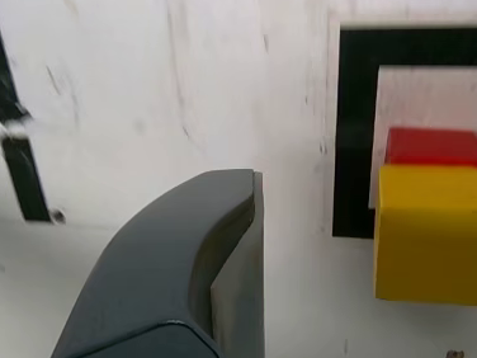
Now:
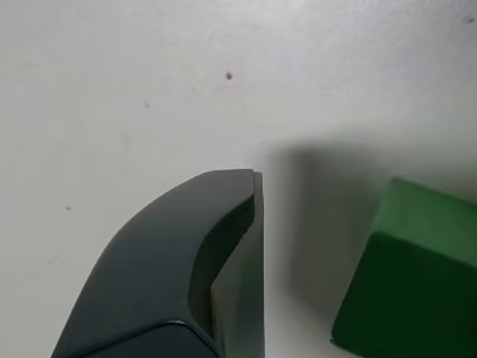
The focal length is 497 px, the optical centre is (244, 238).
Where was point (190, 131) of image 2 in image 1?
out of view
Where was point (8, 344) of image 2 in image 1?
out of view
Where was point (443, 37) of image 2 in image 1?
out of view
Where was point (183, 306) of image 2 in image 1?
on the gripper
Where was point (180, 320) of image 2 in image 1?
on the gripper
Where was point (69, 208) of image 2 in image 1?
out of view
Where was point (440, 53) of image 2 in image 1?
out of view
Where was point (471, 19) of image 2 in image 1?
out of view
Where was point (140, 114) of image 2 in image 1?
out of view
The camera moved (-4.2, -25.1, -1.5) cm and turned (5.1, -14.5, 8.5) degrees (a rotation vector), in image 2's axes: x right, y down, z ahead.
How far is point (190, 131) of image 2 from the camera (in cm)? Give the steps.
Same point in image 1: out of view, so can't triangulate
Estimated depth ≈ 16.7 cm
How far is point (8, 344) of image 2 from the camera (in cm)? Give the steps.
Same point in image 1: out of view, so can't triangulate
Estimated depth ≈ 27.2 cm
